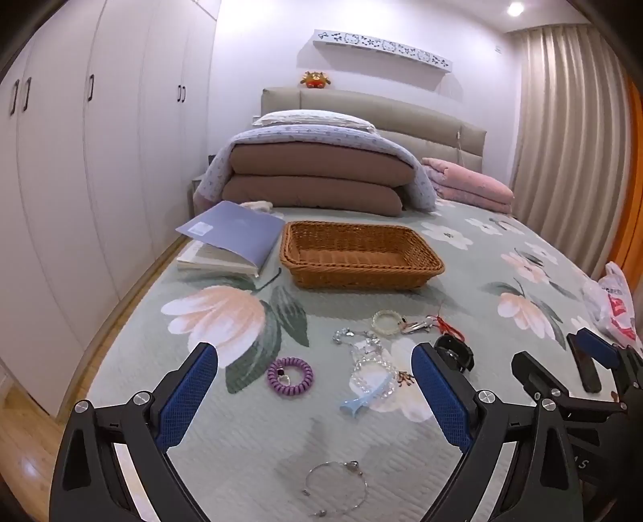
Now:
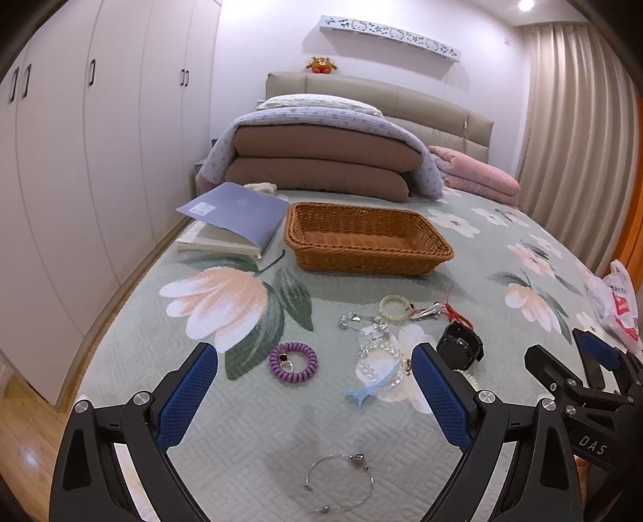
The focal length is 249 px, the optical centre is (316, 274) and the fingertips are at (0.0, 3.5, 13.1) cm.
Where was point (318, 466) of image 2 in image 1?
[315, 472]
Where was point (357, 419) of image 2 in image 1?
[352, 429]
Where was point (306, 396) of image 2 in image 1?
[303, 408]
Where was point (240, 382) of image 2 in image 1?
[240, 395]
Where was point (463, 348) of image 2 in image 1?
[453, 359]
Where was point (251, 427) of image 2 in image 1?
[252, 437]
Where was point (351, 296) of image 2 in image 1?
[345, 312]
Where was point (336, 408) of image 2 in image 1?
[332, 419]
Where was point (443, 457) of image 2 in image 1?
[436, 464]
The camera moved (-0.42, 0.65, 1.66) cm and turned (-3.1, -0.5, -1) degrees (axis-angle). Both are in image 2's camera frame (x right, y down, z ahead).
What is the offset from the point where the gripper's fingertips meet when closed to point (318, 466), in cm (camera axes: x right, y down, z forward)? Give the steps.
In image 1: (315, 472)
Lens distortion: too large to triangulate
Depth by eye ≈ 17.1 cm
Right of the camera ≈ 0.2 cm
Down from the camera ≈ 16.9 cm
From the fingertips = (right, down, depth) - fingertips = (0.2, 16.9, 17.1) - (0.0, 3.5, 13.1) = (0.2, 13.4, 4.0) cm
Between the fingers? no
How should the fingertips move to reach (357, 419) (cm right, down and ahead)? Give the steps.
In image 1: (352, 429)
Lens distortion: too large to triangulate
Depth by eye ≈ 21.3 cm
Right of the camera ≈ 4.1 cm
Down from the camera ≈ 14.4 cm
From the fingertips = (right, down, depth) - fingertips = (4.1, 14.4, 21.3) - (0.0, 3.5, 13.1) = (4.1, 10.9, 8.2) cm
Between the fingers? no
